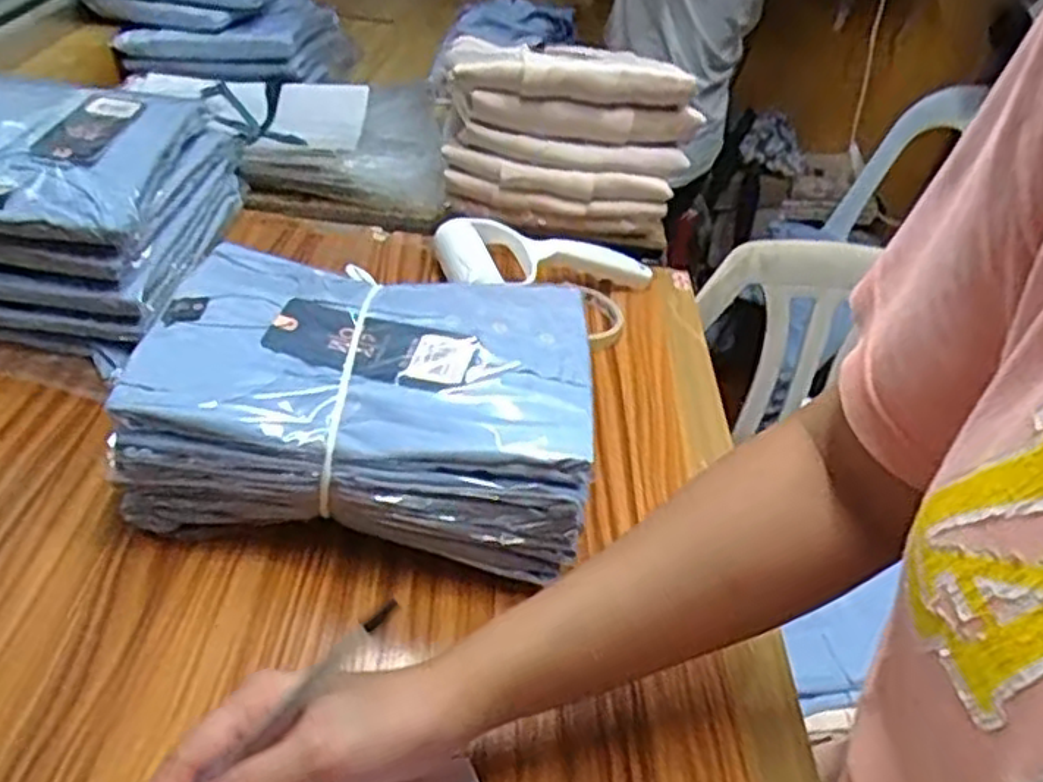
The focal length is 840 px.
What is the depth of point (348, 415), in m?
0.475
